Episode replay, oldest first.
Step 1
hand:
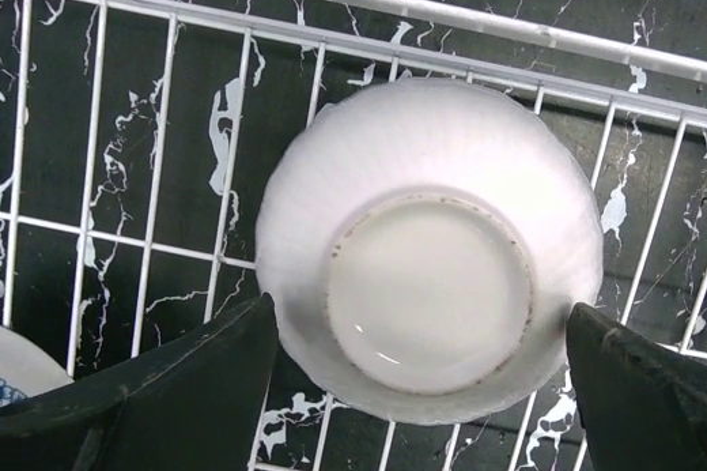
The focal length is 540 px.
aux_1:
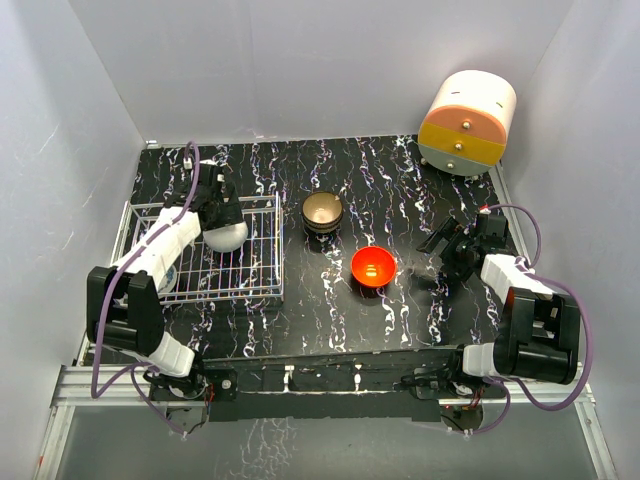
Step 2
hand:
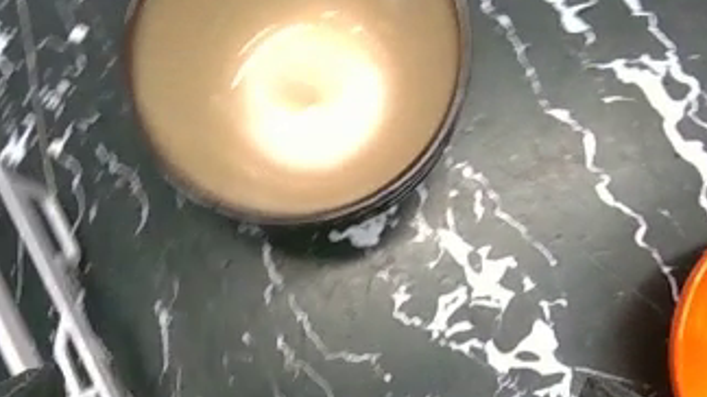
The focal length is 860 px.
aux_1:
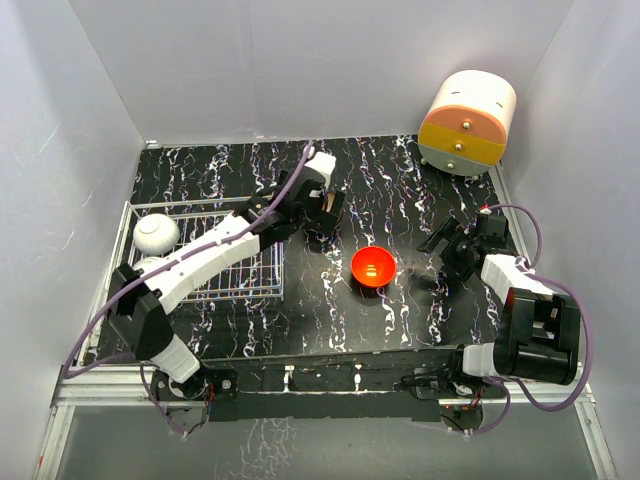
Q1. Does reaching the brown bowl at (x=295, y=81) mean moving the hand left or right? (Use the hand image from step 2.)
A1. Left

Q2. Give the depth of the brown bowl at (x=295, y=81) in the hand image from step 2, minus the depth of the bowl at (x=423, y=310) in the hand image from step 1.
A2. 18.2 cm

